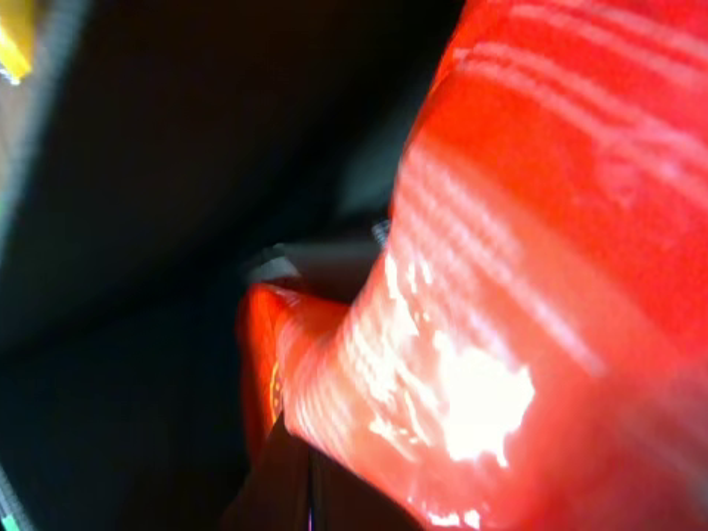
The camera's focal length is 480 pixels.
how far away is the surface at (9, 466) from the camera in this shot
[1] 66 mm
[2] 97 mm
2
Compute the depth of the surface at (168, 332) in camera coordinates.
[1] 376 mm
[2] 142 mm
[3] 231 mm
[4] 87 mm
2
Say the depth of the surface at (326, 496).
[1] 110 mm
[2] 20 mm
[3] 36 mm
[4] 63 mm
4
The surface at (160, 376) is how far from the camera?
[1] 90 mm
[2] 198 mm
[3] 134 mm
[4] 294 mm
3
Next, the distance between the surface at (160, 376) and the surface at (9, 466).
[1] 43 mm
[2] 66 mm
1
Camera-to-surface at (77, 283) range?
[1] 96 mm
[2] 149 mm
1
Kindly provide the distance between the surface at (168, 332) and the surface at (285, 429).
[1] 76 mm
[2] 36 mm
1
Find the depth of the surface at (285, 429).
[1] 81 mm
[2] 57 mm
1
